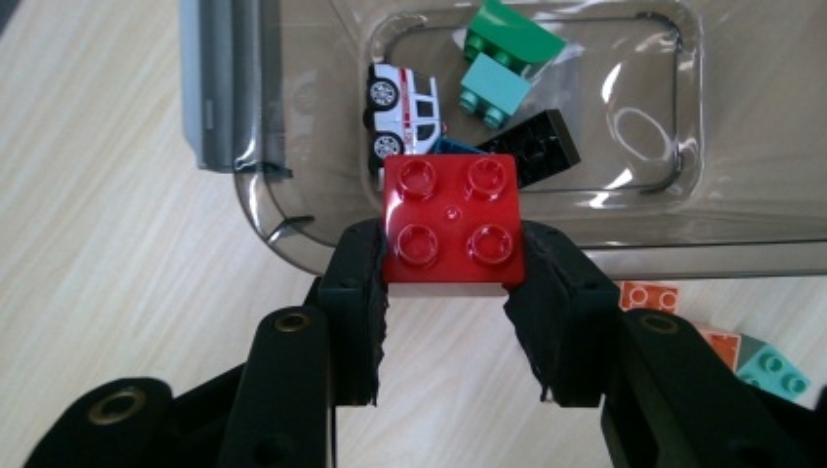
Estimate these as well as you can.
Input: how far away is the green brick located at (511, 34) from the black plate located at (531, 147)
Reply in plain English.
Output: approx 58 millimetres
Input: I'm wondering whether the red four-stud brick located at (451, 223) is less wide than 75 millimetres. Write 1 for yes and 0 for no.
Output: 1
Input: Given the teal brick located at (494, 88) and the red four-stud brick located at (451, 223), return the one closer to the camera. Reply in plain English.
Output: The closer one is the red four-stud brick.
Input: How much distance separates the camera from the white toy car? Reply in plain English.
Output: I'd estimate 213 millimetres.
